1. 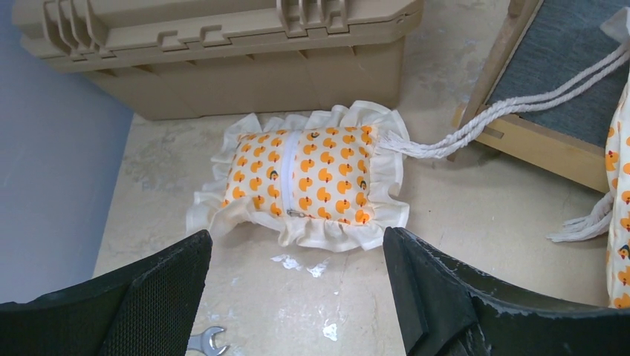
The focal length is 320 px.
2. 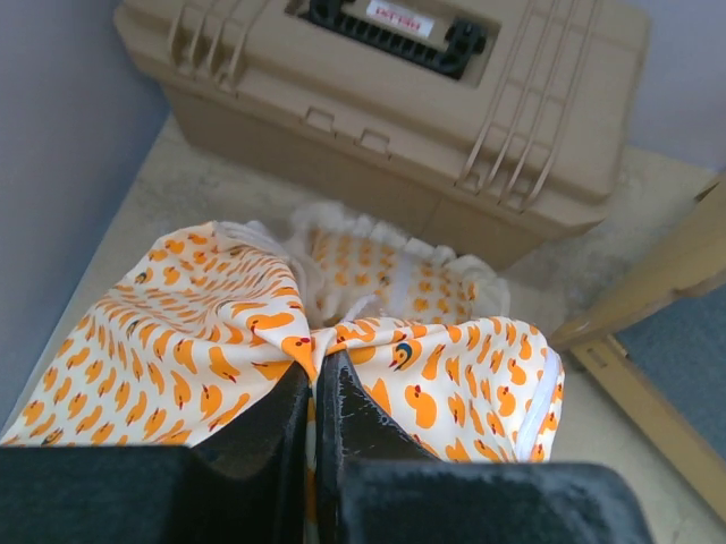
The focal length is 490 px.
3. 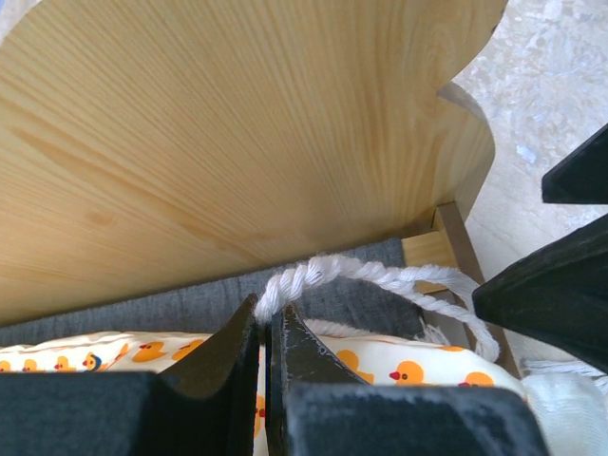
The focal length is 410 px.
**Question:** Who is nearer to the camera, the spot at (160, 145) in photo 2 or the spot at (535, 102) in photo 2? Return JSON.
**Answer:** {"estimate": "spot at (535, 102) in photo 2"}

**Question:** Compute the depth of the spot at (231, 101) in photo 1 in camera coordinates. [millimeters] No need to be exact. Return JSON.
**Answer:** {"estimate_mm": 452}

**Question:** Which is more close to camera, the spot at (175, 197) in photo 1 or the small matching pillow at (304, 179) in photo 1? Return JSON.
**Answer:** {"estimate": "small matching pillow at (304, 179) in photo 1"}

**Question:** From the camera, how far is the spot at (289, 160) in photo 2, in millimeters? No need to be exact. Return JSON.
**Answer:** {"estimate_mm": 520}

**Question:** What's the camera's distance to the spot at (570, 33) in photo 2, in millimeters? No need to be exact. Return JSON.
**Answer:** {"estimate_mm": 423}

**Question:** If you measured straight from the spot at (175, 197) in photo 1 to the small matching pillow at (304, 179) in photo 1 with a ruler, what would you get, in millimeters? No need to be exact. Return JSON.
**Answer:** {"estimate_mm": 221}

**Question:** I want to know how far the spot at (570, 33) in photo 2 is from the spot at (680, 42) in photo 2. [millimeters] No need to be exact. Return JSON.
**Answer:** {"estimate_mm": 195}

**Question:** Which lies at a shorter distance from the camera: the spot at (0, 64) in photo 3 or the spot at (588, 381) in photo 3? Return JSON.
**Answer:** {"estimate": "spot at (0, 64) in photo 3"}

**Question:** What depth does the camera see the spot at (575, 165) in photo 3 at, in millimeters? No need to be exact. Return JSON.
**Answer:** {"estimate_mm": 173}

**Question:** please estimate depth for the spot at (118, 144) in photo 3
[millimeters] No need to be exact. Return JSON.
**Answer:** {"estimate_mm": 101}

